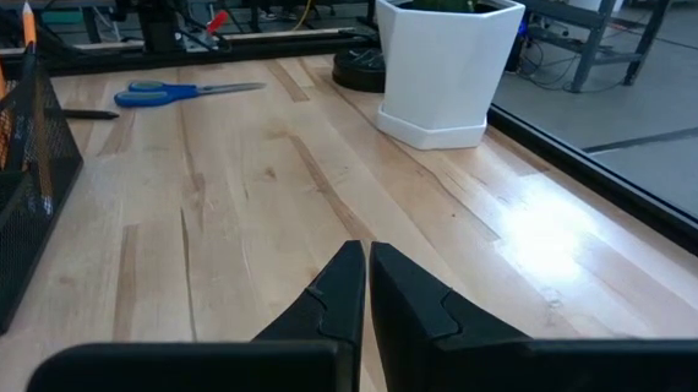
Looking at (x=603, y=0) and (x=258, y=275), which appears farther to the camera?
(x=603, y=0)

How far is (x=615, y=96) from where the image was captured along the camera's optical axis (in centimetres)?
261.8

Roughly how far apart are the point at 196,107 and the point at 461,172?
1.102 feet

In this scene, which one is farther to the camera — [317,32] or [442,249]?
[317,32]

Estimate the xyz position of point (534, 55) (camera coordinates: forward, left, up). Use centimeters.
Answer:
(321.4, -148.5, 112.4)

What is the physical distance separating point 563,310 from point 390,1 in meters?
0.33

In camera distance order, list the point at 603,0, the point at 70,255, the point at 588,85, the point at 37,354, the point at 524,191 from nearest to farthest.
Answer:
the point at 37,354
the point at 70,255
the point at 524,191
the point at 603,0
the point at 588,85

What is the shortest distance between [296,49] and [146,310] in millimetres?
564

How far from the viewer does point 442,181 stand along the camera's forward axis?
37.5cm

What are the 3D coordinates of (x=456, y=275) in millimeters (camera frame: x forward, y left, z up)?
(275, -73, -54)

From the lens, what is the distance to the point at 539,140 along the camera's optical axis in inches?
16.69

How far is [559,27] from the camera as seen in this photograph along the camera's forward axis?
3204 mm

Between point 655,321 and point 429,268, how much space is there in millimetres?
138

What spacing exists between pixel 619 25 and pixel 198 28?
4.00 m

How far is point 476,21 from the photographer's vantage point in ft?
1.14

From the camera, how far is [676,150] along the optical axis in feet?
6.59

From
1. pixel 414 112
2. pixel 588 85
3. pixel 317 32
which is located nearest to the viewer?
pixel 414 112

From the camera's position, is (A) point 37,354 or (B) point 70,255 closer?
(A) point 37,354

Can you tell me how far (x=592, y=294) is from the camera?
0.27 m

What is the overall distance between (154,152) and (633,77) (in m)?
3.44

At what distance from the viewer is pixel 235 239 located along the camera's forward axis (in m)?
0.30

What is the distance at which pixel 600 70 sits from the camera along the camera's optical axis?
305.9cm

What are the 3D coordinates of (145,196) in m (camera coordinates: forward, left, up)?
(0.337, 0.176, -0.001)
